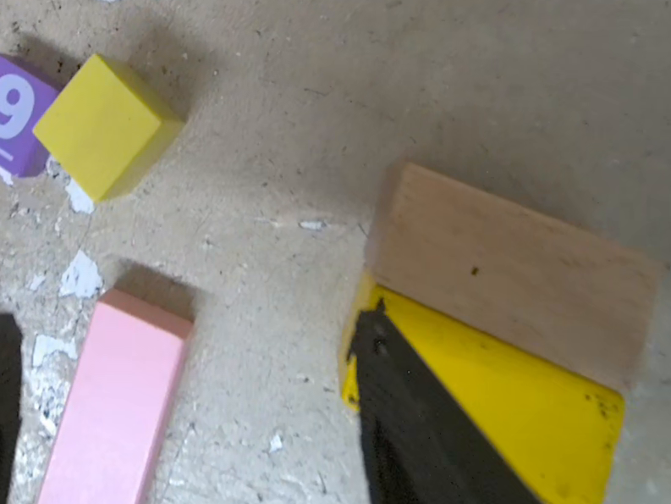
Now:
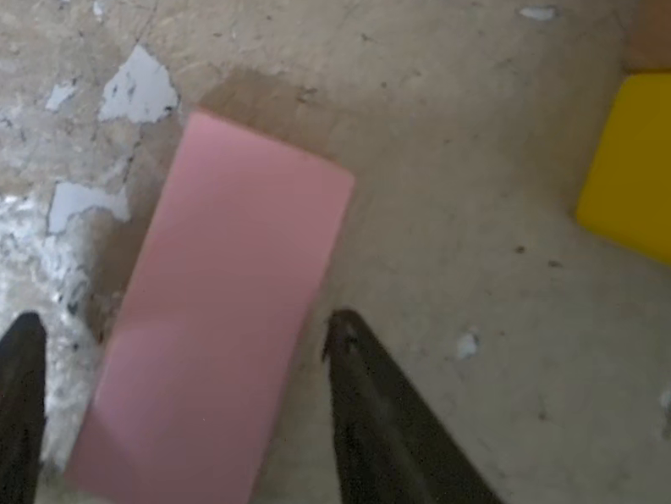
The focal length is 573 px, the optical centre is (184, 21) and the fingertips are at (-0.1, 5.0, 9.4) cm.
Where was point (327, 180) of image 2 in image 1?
[167, 341]
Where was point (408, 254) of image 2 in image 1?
[238, 382]
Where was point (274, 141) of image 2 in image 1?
[137, 318]
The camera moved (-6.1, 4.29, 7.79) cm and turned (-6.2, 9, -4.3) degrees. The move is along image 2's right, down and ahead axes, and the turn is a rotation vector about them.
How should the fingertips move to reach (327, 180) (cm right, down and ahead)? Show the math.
In image 1: (167, 341)
Lens distortion: small
Without the rotation = (167, 341) rotated by (6.2, -9, 4.3) degrees = (58, 264)
Shift in x = 58 − 327 = -269 px
Pixels from centre = 58 − 184 = -126 px
Depth = (focal length × move right − pixels from centre × move ahead) / shift = (573 × (-6.1) − (-126) × 7.79) / (-269) = (-3495.3 − (-981.54)) / (-269) = -2513.76 / (-269) = 9.3 cm
Right of the camera ≈ 2.3 cm
Down from the camera ≈ 2.4 cm
Offset = (right, down, depth) − fingertips = (2.3, 2.4, 9.3) − (-0.1, 5.0, 9.4) = (2.4, -2.6, -0.1) cm
If I closed now, would that point be between the fingertips? no
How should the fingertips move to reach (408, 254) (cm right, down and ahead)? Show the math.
In image 1: (238, 382)
Lens distortion: small
Without the rotation = (238, 382) rotated by (6.2, -9, 4.3) degrees = (124, 300)
Shift in x = 124 − 408 = -284 px
Pixels from centre = 124 − 184 = -60 px
Depth = (focal length × move right − pixels from centre × move ahead) / shift = (573 × (-6.1) − (-60) × 7.79) / (-284) = (-3495.3 − (-467.4)) / (-284) = -3027.9 / (-284) = 10.7 cm
Right of the camera ≈ 4.2 cm
Down from the camera ≈ 4.1 cm
Offset = (right, down, depth) − fingertips = (4.2, 4.1, 10.7) − (-0.1, 5.0, 9.4) = (4.3, -0.9, 1.3) cm
If I closed now, would that point be between the fingertips? no
